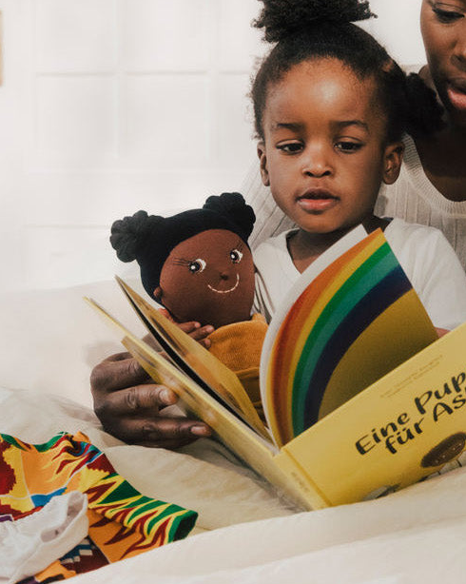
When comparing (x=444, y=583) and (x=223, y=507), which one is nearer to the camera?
(x=444, y=583)

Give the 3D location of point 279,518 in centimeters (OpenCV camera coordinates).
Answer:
(3, 14, 69)

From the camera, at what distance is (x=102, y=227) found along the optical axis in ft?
6.92

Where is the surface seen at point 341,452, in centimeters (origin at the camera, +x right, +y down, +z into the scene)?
(7, 10, 67)

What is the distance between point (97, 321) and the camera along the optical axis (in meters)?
1.27

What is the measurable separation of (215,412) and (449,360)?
0.19 meters

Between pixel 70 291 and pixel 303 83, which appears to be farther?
pixel 70 291

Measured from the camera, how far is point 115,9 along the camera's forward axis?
2036 millimetres

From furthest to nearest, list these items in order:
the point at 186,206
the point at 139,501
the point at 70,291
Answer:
the point at 186,206 → the point at 70,291 → the point at 139,501

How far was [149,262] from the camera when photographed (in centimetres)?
105

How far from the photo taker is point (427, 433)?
69cm

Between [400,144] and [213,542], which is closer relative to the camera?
[213,542]

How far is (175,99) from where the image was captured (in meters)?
2.03

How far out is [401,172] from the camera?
1131 millimetres

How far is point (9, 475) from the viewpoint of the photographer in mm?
798

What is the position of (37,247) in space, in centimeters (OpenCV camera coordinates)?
(-39, -9, 215)

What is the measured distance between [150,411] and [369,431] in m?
0.33

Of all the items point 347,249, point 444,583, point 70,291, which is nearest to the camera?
point 444,583

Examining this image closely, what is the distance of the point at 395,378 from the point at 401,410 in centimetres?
4

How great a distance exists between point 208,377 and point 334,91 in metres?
0.36

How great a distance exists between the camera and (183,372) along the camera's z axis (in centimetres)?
81

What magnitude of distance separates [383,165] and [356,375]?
41 centimetres

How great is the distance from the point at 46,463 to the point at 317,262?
295 mm
